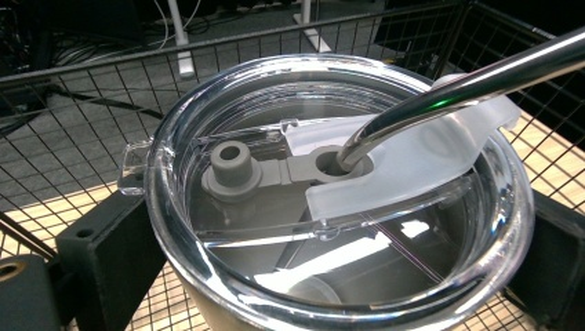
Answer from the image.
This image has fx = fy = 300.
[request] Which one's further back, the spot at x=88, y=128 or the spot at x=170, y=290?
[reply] The spot at x=88, y=128
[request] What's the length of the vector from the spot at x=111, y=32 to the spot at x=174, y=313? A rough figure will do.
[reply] 1.7 m
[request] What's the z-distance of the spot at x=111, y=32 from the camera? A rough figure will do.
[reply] 1.5 m
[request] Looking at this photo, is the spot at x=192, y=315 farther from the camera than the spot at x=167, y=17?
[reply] No
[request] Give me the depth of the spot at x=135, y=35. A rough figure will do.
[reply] 1.5 m
